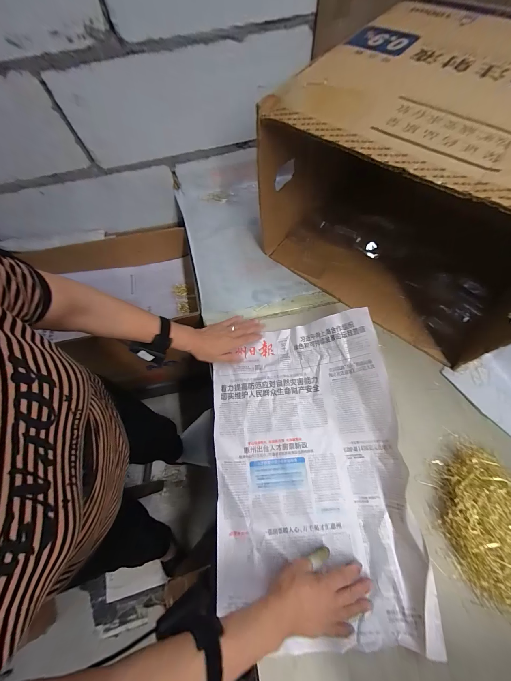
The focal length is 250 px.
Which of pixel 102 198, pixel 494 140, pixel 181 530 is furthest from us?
pixel 181 530

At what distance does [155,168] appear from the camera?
0.720m

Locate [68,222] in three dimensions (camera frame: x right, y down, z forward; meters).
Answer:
(-0.577, -0.364, 0.787)

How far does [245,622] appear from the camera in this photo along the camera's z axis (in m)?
0.318

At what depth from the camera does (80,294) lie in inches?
14.36

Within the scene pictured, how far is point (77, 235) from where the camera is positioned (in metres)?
0.817

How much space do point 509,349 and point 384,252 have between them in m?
0.341

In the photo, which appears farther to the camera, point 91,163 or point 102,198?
point 102,198

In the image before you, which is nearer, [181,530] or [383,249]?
[383,249]

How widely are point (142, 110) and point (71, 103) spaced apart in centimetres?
14.9

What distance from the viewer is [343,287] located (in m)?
0.641

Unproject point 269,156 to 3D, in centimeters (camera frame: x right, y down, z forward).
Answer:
(2.5, -34.5, 47.7)

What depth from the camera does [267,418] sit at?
1.728 feet

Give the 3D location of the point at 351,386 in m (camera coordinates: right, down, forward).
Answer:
(0.193, 0.093, 0.511)

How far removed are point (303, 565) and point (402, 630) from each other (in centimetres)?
16.8

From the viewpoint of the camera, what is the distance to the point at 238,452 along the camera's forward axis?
49.7 centimetres

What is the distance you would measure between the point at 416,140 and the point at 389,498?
55.6 cm

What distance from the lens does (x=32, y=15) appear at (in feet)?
1.502

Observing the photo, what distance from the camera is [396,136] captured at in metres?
0.356

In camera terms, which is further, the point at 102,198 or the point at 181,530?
the point at 181,530

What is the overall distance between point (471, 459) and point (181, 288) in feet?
2.680

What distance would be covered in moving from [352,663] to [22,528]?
50.6cm

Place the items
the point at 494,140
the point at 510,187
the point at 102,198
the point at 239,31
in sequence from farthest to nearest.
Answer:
the point at 102,198 → the point at 239,31 → the point at 494,140 → the point at 510,187
